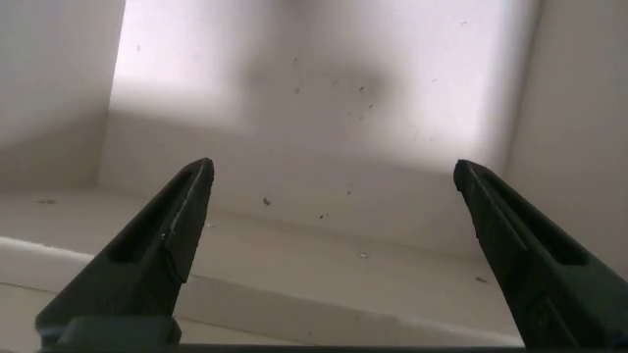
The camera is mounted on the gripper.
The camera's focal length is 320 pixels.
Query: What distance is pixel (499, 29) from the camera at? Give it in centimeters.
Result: 25.6
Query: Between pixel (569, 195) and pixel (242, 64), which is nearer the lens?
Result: pixel (569, 195)
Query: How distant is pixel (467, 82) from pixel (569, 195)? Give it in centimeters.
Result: 11.7
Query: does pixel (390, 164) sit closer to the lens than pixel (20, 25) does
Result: Nope
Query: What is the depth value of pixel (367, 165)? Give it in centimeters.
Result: 25.9
